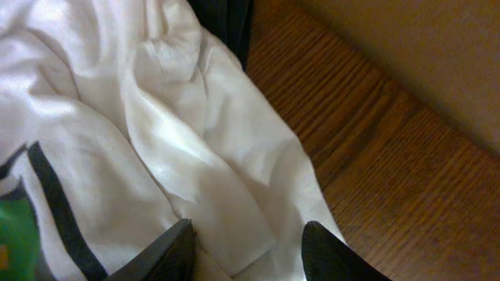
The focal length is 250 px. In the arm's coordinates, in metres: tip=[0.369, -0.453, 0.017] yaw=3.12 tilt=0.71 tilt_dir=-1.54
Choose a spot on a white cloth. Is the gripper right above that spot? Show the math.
White cloth: pixel (170, 147)
Going straight down, the gripper lands at: (248, 231)
Offset right in the picture ≈ -0.033 m
Offset up in the picture ≈ 0.033 m
Picture right, in the arm's axes = (cos(yaw), sin(yaw)) = (cos(3.12), sin(3.12)) = (-1.000, 0.022)
Picture up, in the arm's axes = (-sin(yaw), cos(yaw)) = (-0.022, -1.000)
Move = offset right · picture right + offset up · picture up = -0.033 · (-1.000, 0.022) + 0.033 · (-0.022, -1.000) = (0.032, -0.034) m
New position = tip + move = (0.369, -0.453) + (0.032, -0.034) = (0.401, -0.487) m
Length of the move = √(0.032² + (-0.034)²) = 0.047 m
Lined up (within 0.02 m)? 0.047 ≥ 0.02, so no
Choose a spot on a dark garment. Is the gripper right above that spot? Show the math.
Dark garment: pixel (224, 15)
Going straight down, the gripper lands at: (248, 231)
Offset right in the picture ≈ -0.013 m
Offset up in the picture ≈ 0.108 m
Picture right, in the arm's axes = (cos(yaw), sin(yaw)) = (cos(3.12), sin(3.12)) = (-1.000, 0.022)
Picture up, in the arm's axes = (-sin(yaw), cos(yaw)) = (-0.022, -1.000)
Move = offset right · picture right + offset up · picture up = -0.013 · (-1.000, 0.022) + 0.108 · (-0.022, -1.000) = (0.011, -0.108) m
New position = tip + move = (0.369, -0.453) + (0.011, -0.108) = (0.380, -0.561) m
Length of the move = √(0.011² + (-0.108)²) = 0.109 m
Lined up (within 0.02 m)? 0.109 ≥ 0.02, so no
